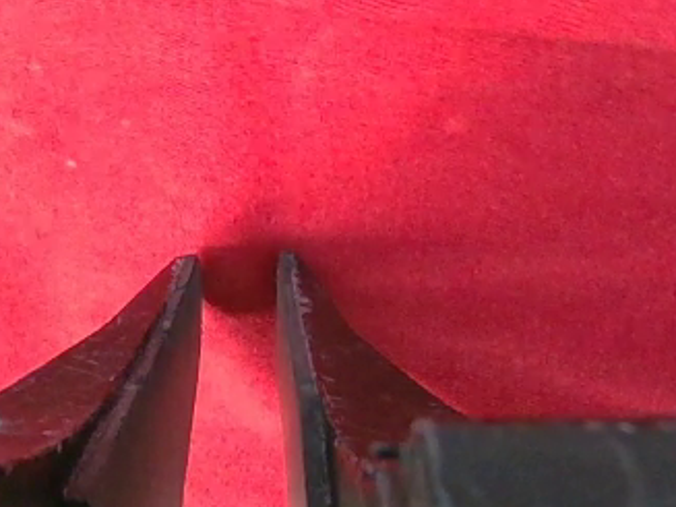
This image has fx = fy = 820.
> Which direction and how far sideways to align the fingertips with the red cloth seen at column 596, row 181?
For the fingers to line up with the red cloth seen at column 596, row 181, the hand should shift 53 millimetres right.
